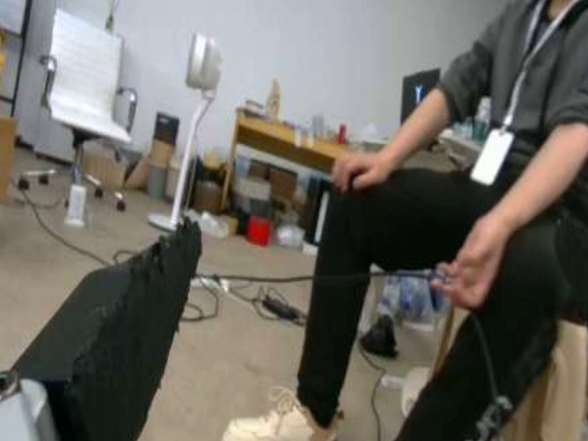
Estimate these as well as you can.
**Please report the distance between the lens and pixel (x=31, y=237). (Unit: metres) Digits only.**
2.10

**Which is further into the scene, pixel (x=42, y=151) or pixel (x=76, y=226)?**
pixel (x=42, y=151)

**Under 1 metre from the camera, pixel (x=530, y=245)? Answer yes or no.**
yes

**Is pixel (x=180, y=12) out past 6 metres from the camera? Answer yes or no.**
no

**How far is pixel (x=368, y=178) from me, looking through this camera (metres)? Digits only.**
1.01

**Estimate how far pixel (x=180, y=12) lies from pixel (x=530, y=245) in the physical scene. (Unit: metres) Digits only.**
4.40

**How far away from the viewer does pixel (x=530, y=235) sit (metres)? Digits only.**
0.70

